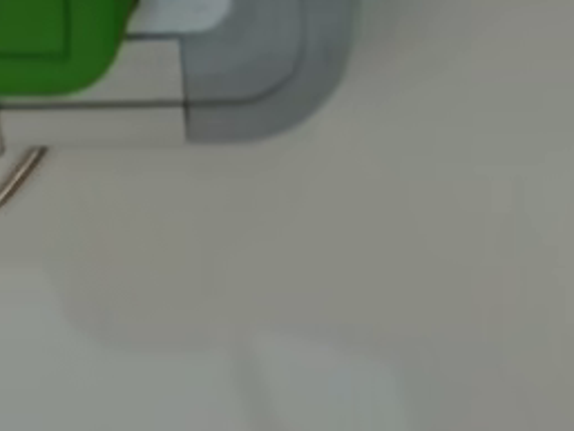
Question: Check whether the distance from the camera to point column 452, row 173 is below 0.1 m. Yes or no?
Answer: no

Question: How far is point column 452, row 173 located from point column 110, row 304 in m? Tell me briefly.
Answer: Point column 452, row 173 and point column 110, row 304 sit about 0.064 m from each other.

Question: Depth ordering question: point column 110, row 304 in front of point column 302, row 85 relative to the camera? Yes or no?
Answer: no

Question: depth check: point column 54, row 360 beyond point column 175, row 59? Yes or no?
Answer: yes

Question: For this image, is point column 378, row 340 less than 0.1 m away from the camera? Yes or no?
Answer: no

